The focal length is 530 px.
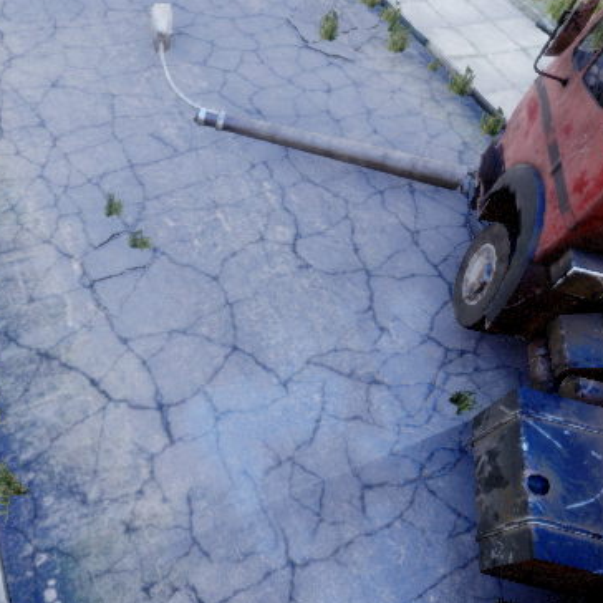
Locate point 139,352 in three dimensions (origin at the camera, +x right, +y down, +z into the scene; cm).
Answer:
(-182, 57, 570)

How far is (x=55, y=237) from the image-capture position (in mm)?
6250

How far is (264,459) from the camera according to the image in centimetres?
540

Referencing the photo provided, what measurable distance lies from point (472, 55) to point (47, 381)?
981cm

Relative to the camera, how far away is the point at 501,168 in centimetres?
665

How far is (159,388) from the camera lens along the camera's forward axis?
5523 mm

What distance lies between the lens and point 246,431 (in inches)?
217

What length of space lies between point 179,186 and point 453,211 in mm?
3992

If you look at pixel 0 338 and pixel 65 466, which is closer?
pixel 65 466

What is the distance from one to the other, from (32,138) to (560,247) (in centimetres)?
663

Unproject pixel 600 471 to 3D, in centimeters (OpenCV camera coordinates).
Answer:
(229, 134, 456)

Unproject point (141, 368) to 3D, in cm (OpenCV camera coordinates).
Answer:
(-177, 74, 559)

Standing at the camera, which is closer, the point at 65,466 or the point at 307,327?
the point at 65,466

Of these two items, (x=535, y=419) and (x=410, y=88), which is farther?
(x=410, y=88)

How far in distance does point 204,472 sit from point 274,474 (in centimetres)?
71

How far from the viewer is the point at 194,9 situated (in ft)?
32.2

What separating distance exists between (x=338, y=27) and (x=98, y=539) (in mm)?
9178

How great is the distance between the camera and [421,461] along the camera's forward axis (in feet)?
19.3

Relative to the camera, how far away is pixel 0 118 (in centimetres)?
715

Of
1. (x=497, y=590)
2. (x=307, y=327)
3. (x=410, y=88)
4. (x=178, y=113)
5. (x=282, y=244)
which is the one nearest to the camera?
(x=497, y=590)

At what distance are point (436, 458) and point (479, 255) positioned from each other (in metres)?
2.51

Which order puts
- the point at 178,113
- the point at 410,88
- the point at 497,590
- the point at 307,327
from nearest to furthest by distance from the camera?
the point at 497,590
the point at 307,327
the point at 178,113
the point at 410,88

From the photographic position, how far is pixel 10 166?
6.70m
